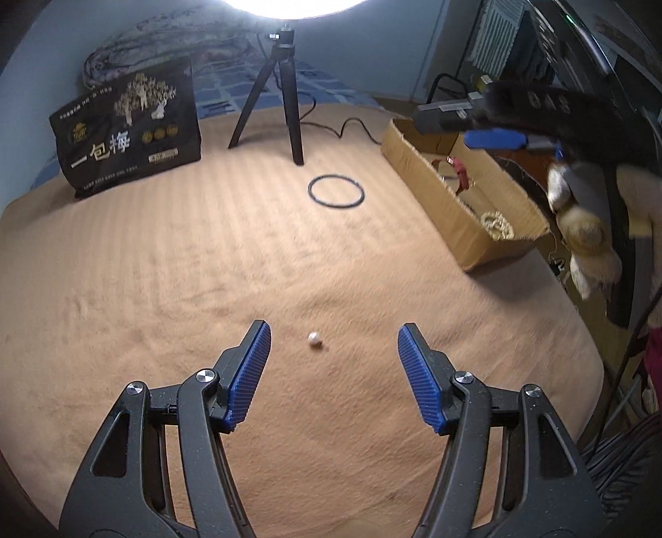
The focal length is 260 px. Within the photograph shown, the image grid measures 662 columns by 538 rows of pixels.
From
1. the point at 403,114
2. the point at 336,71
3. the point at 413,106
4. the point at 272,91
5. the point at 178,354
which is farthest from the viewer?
the point at 413,106

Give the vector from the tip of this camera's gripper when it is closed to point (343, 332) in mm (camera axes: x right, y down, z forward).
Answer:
(10, 25, 76)

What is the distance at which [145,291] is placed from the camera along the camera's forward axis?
193mm

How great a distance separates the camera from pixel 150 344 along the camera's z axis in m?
0.167

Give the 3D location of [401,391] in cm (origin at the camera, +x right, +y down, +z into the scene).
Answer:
(5.6, 10.6, 18.2)

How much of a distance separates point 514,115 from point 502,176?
0.338m

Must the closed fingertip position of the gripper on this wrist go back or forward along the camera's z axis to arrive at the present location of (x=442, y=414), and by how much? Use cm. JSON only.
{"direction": "back", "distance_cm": 6.8}

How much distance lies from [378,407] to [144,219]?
31.5 centimetres

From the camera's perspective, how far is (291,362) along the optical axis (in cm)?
18.5

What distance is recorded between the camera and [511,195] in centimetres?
32.9

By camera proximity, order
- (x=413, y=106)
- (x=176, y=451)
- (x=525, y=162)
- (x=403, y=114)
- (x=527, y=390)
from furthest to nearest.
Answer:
(x=413, y=106) → (x=403, y=114) → (x=525, y=162) → (x=176, y=451) → (x=527, y=390)

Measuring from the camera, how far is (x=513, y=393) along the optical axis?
0.065 m

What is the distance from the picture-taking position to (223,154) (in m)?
0.338

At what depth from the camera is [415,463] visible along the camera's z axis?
145 millimetres

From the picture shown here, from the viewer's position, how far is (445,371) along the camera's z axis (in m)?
0.079

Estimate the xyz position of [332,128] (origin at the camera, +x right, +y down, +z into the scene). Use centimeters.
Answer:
(0.1, -24.8, 43.3)

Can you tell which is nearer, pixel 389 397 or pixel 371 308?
pixel 389 397

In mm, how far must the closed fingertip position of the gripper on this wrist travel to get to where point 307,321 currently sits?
81

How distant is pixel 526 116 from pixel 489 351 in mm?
223

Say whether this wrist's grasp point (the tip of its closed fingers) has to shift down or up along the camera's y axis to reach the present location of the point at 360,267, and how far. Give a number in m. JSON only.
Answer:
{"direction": "up", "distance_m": 0.028}

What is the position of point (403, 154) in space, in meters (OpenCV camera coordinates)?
(0.100, -0.148, 0.324)

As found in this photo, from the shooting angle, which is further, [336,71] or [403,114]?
[403,114]

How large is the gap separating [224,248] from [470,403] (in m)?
0.239

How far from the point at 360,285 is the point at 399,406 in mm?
115

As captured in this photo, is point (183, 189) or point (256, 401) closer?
point (256, 401)

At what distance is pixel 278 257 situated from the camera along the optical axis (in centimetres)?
24.2

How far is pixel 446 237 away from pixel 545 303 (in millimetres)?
193
